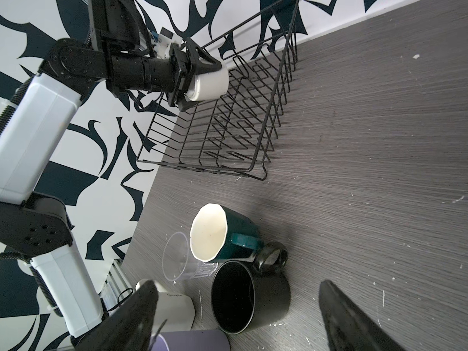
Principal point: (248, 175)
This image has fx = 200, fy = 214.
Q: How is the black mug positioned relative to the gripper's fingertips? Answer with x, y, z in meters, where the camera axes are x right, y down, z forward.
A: 0.029, 0.102, 0.158
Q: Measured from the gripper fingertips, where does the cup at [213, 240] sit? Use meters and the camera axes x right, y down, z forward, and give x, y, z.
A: -0.050, 0.055, 0.255
